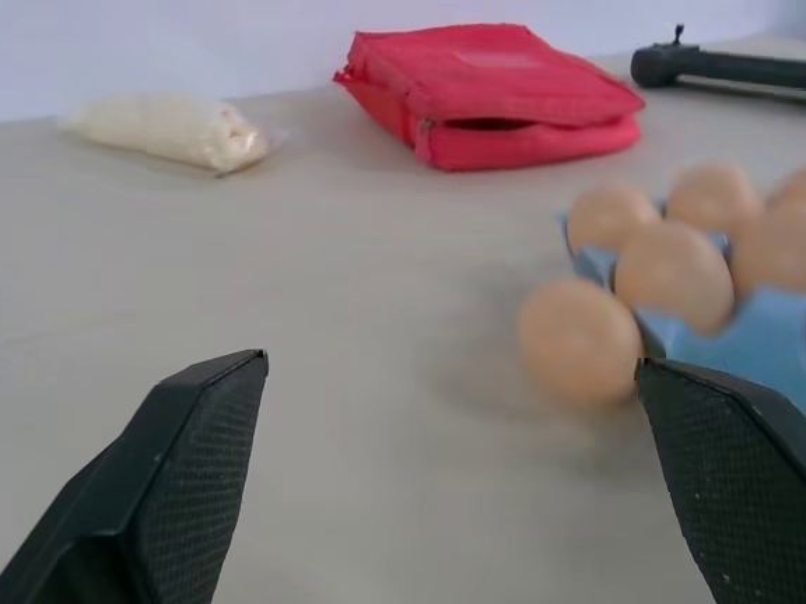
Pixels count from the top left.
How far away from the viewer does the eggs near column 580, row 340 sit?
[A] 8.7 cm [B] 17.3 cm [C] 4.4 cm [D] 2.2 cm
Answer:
B
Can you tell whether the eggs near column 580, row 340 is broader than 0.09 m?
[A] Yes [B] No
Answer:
B
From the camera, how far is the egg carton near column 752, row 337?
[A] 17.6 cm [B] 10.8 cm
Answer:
A
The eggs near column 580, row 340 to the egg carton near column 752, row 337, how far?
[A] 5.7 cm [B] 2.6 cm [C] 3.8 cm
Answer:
A
